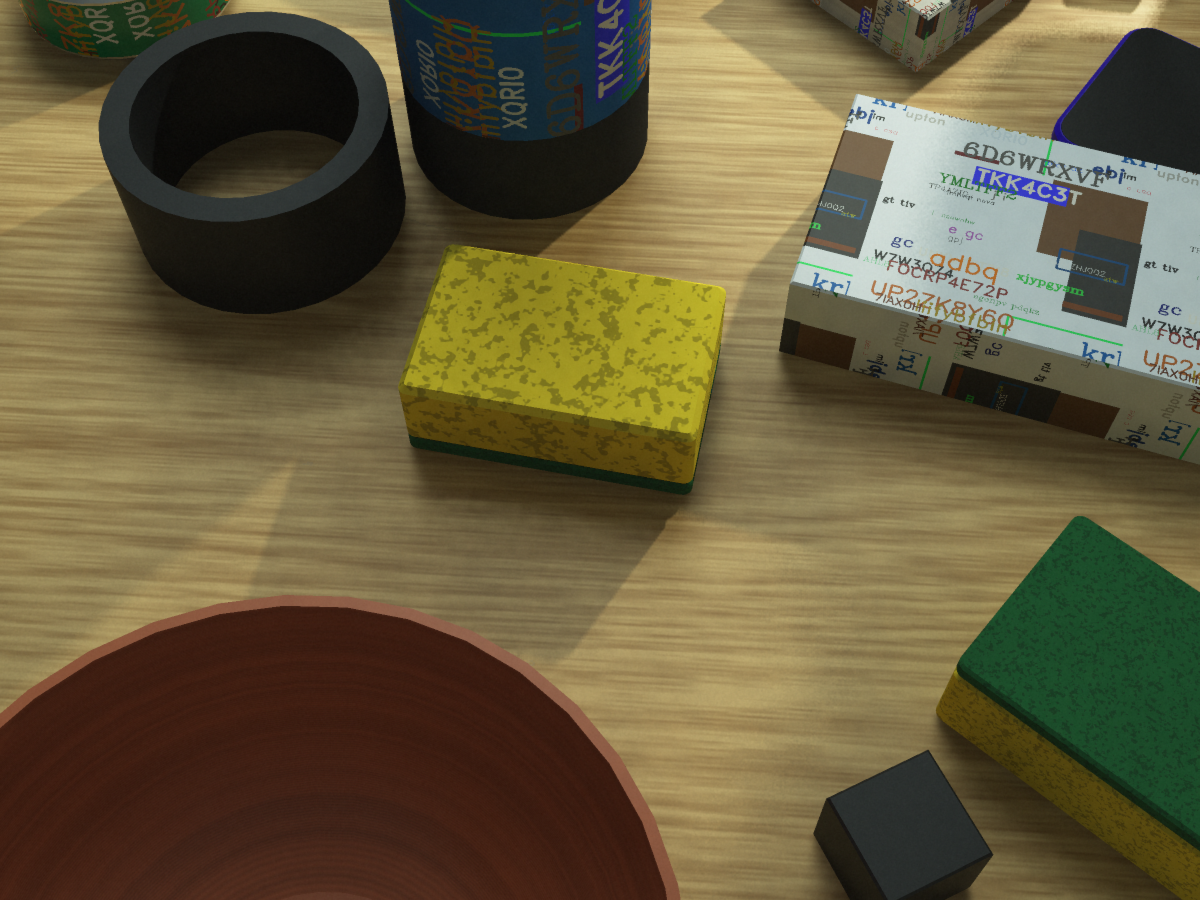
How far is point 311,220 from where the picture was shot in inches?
18.78

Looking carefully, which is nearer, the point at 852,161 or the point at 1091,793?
the point at 1091,793

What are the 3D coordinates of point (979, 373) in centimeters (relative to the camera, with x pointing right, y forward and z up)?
(12.1, 47.1, 2.4)

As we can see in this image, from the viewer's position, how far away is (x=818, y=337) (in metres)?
0.483

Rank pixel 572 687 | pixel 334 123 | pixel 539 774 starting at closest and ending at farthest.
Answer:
pixel 539 774 < pixel 572 687 < pixel 334 123

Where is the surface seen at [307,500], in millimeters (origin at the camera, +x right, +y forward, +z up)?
(-92, 468, -16)

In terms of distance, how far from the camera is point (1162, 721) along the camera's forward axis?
0.388 m

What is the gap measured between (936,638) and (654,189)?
195 mm

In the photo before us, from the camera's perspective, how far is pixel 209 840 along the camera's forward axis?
39.7 cm

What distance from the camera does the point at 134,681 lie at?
37.3 cm

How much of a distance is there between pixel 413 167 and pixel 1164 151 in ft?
0.891

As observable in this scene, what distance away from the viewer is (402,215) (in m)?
0.528

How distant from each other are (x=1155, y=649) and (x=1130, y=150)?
214mm

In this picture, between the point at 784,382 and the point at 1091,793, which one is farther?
the point at 784,382

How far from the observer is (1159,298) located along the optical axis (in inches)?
18.14

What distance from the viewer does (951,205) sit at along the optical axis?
48.1 centimetres

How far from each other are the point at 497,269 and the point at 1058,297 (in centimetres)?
17.6
